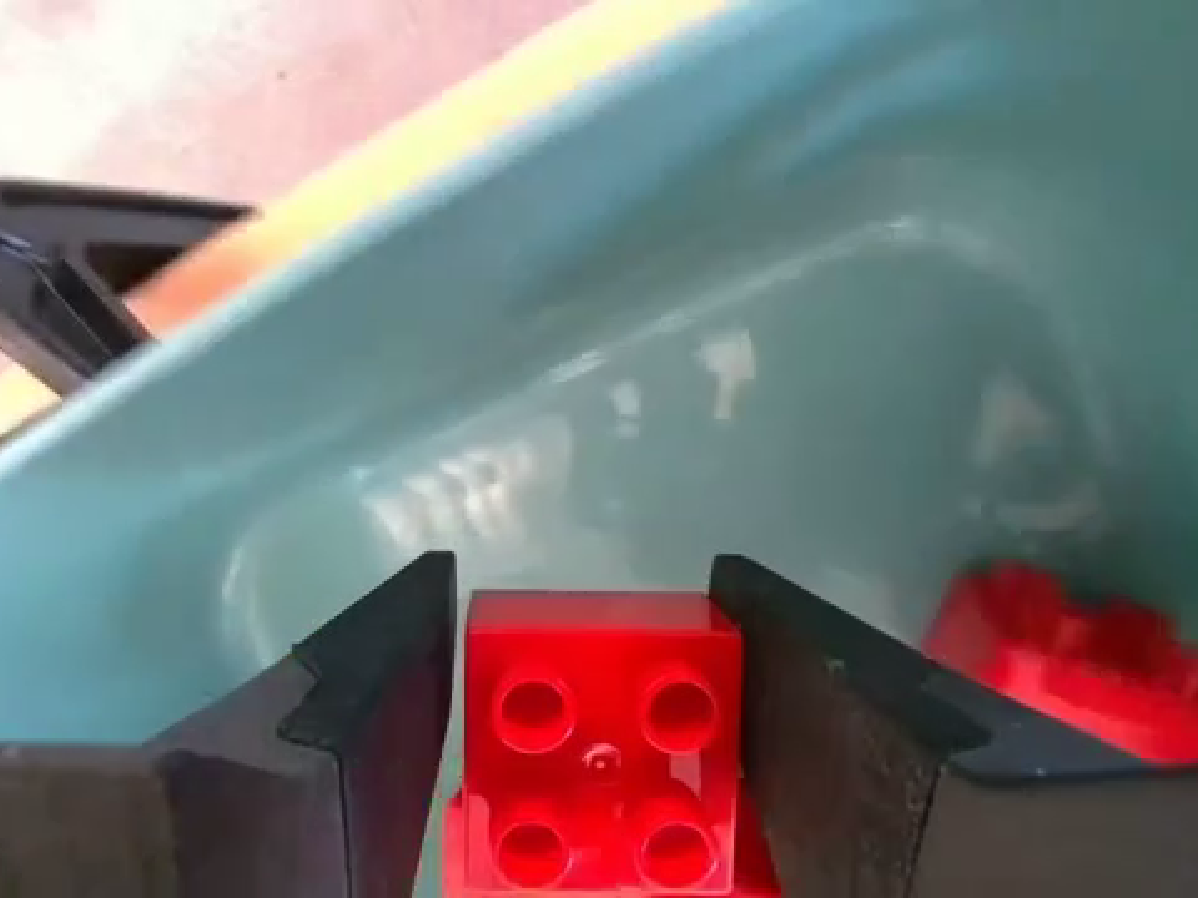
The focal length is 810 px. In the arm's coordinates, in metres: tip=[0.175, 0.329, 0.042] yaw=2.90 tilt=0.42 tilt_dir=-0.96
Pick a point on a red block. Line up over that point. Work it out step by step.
Red block: pixel (600, 739)
Going straight down, the gripper lands at: (583, 598)
Error right in the image ≈ 0.008 m
Error up in the image ≈ -0.010 m
Image right, in the arm's axes = (cos(yaw), sin(yaw)) = (cos(2.90), sin(2.90)) = (-0.971, 0.239)
Image up, in the arm's axes = (-sin(yaw), cos(yaw)) = (-0.239, -0.971)
Move = error right × image right + error up × image up = 0.008 × (-0.971, 0.239) + (-0.010) × (-0.239, -0.971) = (-0.005, 0.012) m
Goal = tip + move = (0.175, 0.329) + (-0.005, 0.012) = (0.170, 0.341) m
Length of the move = √((-0.005)² + 0.012²) = 0.013 m
Lined up before moving (within 0.02 m)? 0.013 < 0.02, so yes
